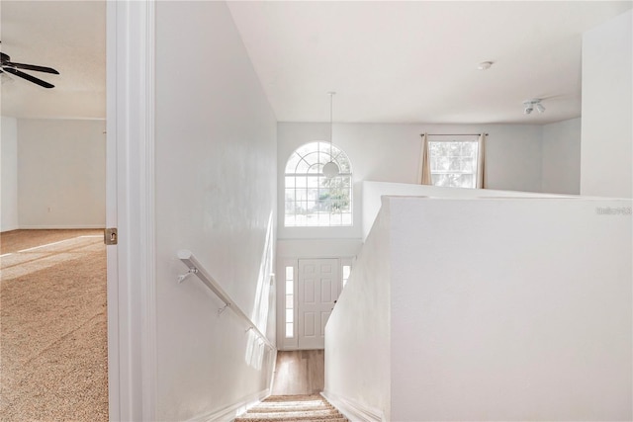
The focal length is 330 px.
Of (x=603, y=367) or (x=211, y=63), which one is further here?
(x=211, y=63)

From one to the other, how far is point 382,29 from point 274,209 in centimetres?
394

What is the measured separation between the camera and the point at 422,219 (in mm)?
1337

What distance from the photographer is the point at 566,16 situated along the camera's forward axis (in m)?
2.67

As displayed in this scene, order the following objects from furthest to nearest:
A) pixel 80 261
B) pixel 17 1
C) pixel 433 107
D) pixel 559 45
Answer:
1. pixel 433 107
2. pixel 80 261
3. pixel 559 45
4. pixel 17 1

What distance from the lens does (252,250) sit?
11.6 feet

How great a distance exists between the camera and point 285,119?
6594 millimetres

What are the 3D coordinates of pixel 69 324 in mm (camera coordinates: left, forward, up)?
(1671, 2252, -770)

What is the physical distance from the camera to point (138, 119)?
1231mm

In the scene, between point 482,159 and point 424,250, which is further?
point 482,159

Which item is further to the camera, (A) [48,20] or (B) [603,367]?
(A) [48,20]

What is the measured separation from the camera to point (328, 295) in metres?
6.98

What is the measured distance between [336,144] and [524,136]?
4.17 m

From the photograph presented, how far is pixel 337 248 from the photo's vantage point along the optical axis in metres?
7.07

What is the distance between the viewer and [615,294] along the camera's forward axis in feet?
4.76

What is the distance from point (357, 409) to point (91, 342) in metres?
1.67

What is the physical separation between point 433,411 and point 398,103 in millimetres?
4839

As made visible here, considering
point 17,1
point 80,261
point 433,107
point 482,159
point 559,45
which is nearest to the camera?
point 17,1

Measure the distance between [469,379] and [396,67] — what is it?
3320mm

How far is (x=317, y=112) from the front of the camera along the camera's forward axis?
6.02 m

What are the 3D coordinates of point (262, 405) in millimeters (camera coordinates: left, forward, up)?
(502, 3096, -1813)

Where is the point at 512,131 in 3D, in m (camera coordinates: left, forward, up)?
(-4.31, 7.30, 1.74)

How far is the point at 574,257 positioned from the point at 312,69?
3.23 m
